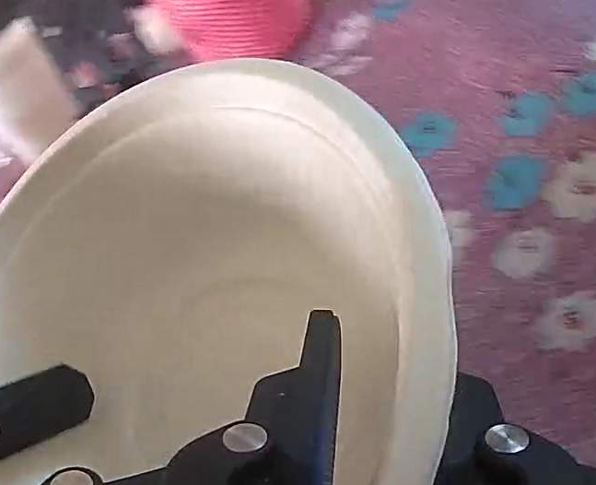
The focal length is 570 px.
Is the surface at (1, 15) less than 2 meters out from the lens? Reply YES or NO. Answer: YES
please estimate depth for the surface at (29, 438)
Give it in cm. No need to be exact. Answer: 14 centimeters
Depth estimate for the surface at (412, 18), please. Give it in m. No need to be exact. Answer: 0.27 meters
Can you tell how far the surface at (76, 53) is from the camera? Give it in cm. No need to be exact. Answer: 30 centimeters
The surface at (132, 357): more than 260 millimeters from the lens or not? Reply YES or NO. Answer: NO
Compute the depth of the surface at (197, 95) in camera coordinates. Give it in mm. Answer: 149 millimeters
